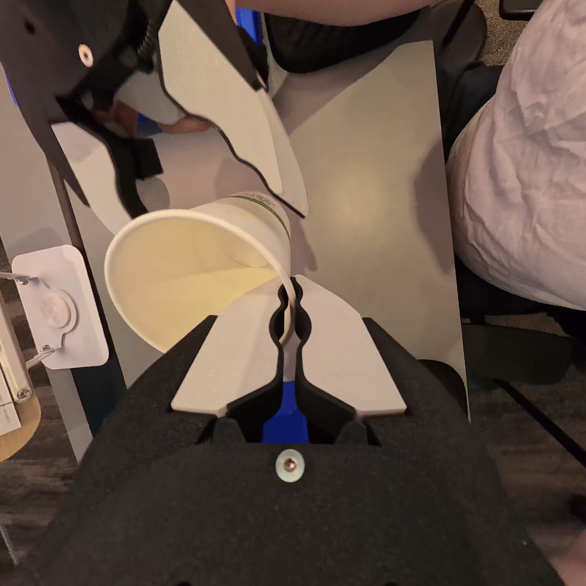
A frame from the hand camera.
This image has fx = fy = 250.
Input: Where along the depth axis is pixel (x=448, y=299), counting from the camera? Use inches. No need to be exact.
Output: 13 in
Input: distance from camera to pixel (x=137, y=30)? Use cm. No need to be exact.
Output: 10 cm
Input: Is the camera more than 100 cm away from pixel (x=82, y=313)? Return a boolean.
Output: false
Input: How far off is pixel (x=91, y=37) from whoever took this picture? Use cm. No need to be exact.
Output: 10 cm
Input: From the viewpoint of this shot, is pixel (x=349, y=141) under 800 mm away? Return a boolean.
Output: true
